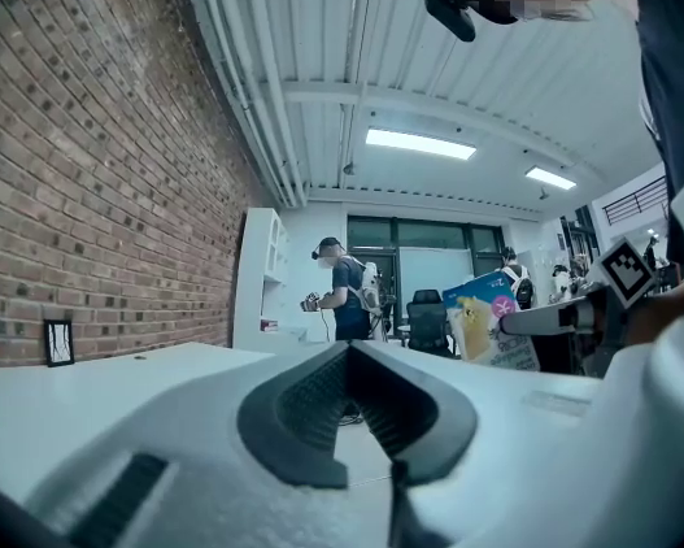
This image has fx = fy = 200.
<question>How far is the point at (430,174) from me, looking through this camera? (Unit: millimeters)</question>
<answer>The depth is 2652 millimeters.</answer>
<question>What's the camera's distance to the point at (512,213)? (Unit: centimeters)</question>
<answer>Estimated at 340.3 centimeters.</answer>
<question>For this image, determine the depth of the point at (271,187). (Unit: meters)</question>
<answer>Looks like 2.586 meters.</answer>
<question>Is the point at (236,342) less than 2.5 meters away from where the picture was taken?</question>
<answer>Yes</answer>
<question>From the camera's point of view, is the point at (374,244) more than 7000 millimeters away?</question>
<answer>No</answer>
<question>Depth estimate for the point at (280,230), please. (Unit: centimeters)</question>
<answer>225.2 centimeters from the camera.</answer>
